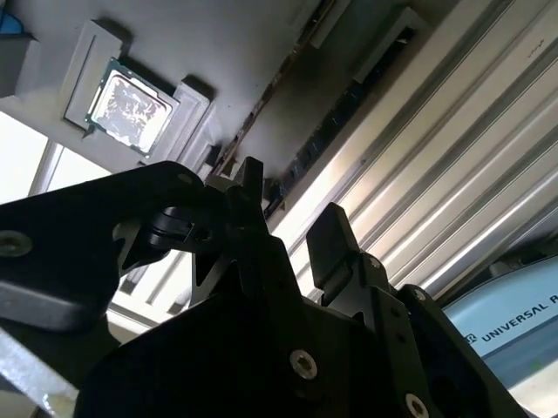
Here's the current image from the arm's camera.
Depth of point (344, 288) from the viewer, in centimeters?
Approximately 11.4 cm.
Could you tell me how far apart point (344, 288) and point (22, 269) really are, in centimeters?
approx 8.7 cm
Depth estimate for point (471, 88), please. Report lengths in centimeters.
Around 18.6 cm.
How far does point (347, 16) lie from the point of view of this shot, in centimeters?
16.2 cm from the camera.
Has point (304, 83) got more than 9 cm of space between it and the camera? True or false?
true
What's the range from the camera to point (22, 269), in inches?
Roughly 2.4 in from the viewpoint.
